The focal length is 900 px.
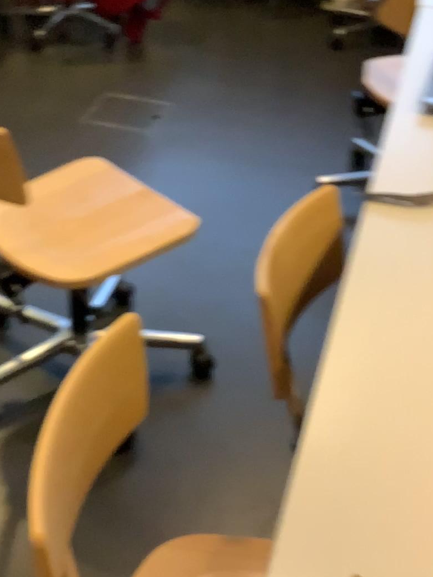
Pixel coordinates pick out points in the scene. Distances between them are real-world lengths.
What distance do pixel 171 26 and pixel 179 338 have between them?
2801 mm

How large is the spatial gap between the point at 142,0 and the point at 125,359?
3.09m

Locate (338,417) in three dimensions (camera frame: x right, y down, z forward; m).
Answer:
(0.14, 0.14, 1.03)

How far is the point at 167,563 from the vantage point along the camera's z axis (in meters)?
1.26

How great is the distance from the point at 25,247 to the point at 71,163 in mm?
375

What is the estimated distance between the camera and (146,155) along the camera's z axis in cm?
312

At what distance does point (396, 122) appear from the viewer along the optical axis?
1.74m

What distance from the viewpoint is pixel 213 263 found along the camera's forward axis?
2595 millimetres

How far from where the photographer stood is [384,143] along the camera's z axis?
1693mm

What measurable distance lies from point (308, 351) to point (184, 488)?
1.92 feet

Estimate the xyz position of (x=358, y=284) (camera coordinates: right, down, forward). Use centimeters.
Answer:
(20, -1, 126)

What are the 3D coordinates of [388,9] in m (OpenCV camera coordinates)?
(0.49, -0.79, 2.54)

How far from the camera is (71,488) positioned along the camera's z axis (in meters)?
0.95

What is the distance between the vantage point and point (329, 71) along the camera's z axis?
12.6 ft

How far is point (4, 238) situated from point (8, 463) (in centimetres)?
48

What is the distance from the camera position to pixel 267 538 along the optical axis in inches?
58.5

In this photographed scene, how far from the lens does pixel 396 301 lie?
4.05ft
